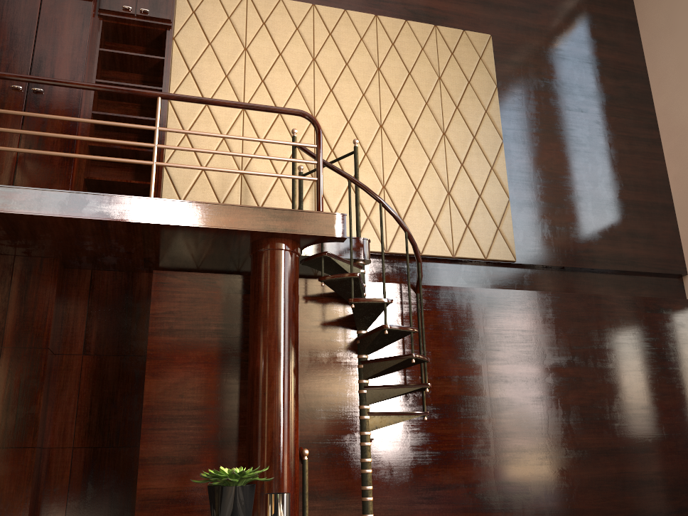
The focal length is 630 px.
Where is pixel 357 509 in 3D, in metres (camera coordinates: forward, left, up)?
(3.98, -0.08, -1.58)

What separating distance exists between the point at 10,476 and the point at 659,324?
15.6ft

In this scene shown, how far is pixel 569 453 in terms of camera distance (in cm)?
449

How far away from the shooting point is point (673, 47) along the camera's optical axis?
20.9 feet

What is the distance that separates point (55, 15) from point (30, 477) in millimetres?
3170

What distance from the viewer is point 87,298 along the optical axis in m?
4.45

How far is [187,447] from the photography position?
3819mm

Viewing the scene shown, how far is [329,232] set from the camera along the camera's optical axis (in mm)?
3967

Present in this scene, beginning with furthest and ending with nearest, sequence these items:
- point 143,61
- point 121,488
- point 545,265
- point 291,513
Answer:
1. point 545,265
2. point 143,61
3. point 121,488
4. point 291,513

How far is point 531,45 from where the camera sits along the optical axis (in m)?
6.37

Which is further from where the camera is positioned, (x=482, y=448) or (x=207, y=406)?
(x=482, y=448)

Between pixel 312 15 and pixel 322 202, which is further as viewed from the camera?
pixel 312 15

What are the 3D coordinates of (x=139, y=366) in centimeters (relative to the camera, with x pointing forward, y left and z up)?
(441, 142, -76)

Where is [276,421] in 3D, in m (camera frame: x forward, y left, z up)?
(3.63, 0.39, -0.94)

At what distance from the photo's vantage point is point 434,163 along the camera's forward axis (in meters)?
5.59

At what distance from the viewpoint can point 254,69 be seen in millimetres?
5383

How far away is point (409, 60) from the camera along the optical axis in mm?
5855

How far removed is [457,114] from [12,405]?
4.28 meters

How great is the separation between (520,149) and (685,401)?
2571 millimetres

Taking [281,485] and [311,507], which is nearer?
[281,485]

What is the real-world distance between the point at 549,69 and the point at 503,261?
221 cm

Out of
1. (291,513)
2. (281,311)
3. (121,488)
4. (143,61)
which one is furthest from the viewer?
(143,61)

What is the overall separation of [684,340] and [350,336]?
279cm
